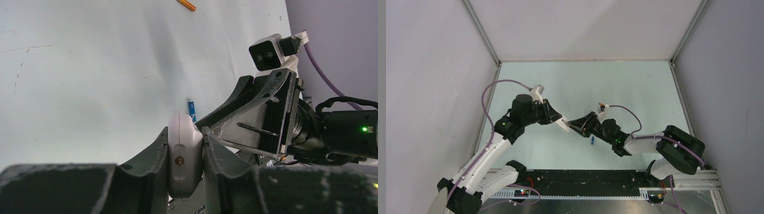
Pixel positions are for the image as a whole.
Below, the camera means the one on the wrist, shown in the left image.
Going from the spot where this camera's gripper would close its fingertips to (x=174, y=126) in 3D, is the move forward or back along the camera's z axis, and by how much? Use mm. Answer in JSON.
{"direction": "back", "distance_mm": 43}

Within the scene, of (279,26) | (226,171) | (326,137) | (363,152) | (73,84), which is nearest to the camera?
(226,171)

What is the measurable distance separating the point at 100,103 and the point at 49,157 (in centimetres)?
9.7

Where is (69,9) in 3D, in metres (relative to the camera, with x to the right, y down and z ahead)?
(-0.174, -0.140, 0.272)

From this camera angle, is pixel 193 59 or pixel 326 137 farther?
pixel 193 59

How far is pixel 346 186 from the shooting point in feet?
0.104

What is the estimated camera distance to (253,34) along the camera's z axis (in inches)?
21.27

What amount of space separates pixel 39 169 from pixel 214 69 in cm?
43.1

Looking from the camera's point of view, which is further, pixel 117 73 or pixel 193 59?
pixel 193 59

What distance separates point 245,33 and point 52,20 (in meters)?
0.434

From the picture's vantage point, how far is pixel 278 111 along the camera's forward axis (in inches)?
8.35

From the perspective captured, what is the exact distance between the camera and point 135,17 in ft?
1.089

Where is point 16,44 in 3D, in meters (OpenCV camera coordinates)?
(-0.218, -0.078, 0.237)

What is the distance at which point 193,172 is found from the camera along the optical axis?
106 mm

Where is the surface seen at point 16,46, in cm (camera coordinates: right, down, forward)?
(-21.8, -7.6, 23.7)

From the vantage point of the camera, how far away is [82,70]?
0.280 meters

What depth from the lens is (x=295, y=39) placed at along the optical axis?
24.0cm

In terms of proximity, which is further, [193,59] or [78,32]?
[193,59]

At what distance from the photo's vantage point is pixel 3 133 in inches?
9.00

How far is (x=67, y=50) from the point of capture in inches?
10.62

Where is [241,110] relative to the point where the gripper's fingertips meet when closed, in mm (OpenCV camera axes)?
(56, -15, 54)

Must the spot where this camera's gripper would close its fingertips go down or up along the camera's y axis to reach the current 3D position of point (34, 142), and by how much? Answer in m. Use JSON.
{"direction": "down", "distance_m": 0.026}

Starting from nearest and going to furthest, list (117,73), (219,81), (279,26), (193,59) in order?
(117,73) < (193,59) < (219,81) < (279,26)

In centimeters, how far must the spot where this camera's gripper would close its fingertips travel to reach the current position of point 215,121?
8.0

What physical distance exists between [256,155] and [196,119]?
0.238 m

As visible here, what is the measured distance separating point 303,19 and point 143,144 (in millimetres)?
707

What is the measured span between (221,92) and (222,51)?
3.92 inches
